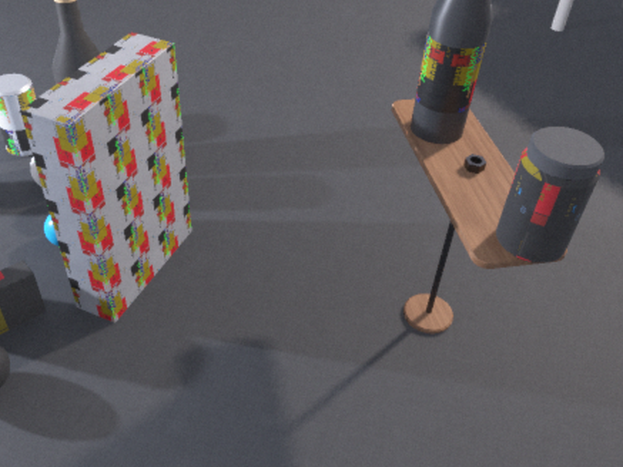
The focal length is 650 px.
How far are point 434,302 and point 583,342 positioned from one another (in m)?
0.198

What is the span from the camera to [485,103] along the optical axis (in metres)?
1.261

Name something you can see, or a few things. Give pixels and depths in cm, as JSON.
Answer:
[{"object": "box", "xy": [113, 170], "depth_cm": 70.9}]

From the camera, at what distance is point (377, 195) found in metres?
1.036

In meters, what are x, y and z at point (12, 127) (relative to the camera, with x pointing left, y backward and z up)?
(0.478, -1.015, 0.170)

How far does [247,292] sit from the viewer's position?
34.26 inches

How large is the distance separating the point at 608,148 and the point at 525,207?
2.352 ft

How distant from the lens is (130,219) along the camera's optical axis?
776 millimetres

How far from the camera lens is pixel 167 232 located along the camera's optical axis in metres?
0.879

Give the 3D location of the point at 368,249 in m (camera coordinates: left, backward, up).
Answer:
(-0.083, -0.944, -0.024)

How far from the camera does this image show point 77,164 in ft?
2.120

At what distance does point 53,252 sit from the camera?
903 millimetres

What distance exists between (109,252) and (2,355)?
0.162m

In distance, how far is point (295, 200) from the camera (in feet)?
3.337
